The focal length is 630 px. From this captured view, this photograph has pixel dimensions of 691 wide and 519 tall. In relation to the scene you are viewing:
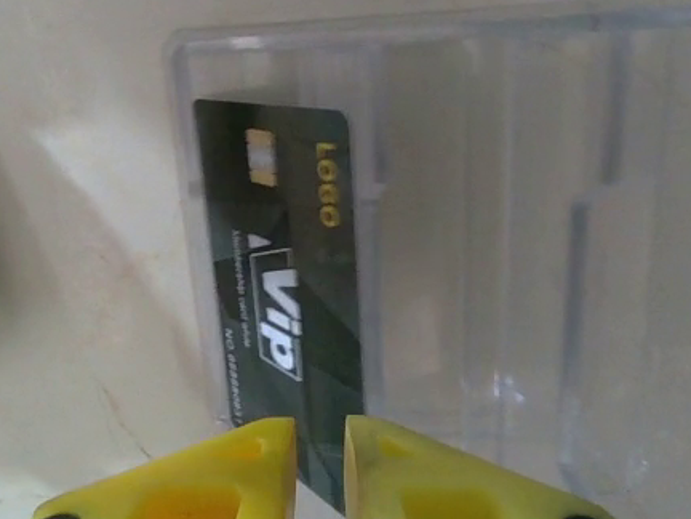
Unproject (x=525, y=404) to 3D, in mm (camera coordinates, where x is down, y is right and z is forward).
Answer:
(37, 46, 168)

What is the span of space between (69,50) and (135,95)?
0.019 metres

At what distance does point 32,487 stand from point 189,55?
0.143m

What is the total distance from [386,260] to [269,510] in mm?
96

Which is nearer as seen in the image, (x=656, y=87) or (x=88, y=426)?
(x=656, y=87)

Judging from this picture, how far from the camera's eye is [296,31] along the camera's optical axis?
13.9 centimetres

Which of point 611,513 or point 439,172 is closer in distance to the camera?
point 439,172

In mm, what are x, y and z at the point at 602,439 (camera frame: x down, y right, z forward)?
(47, 67, 170)

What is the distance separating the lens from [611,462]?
172mm

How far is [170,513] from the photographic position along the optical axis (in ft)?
0.239

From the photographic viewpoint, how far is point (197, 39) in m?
0.141

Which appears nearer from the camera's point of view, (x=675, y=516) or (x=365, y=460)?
(x=365, y=460)

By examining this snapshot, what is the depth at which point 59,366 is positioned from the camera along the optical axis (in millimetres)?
177

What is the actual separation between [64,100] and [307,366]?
8.9 centimetres

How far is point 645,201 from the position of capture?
14.7cm

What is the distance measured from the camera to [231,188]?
4.90 inches

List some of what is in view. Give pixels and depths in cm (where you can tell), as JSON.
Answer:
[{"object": "dark credit card", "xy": [280, 303], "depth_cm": 12.3}, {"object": "clear plastic box", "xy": [571, 159]}]

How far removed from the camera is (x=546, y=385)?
0.165 m
